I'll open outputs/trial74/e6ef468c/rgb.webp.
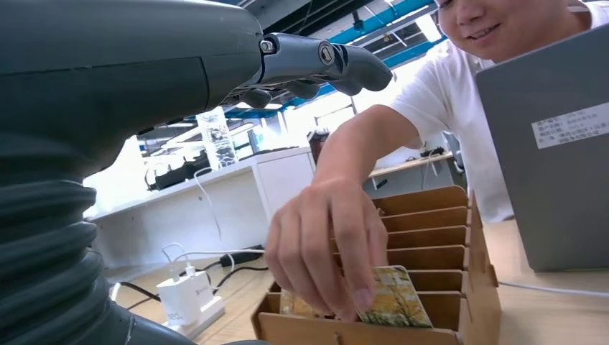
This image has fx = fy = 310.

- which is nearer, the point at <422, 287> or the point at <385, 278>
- The point at <385, 278>.
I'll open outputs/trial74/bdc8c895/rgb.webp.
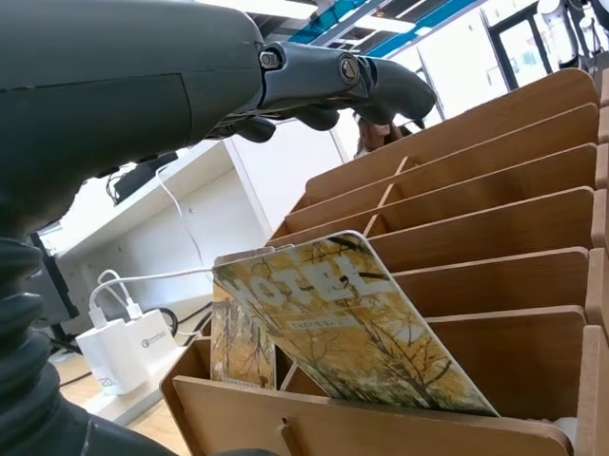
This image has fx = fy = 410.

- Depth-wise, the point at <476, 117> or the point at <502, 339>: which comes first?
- The point at <502, 339>.
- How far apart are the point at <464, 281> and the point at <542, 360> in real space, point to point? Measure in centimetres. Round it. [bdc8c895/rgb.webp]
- About 3cm.
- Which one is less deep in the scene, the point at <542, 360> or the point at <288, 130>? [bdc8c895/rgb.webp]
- The point at <542, 360>.
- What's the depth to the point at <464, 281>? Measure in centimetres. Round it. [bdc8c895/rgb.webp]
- About 13cm.
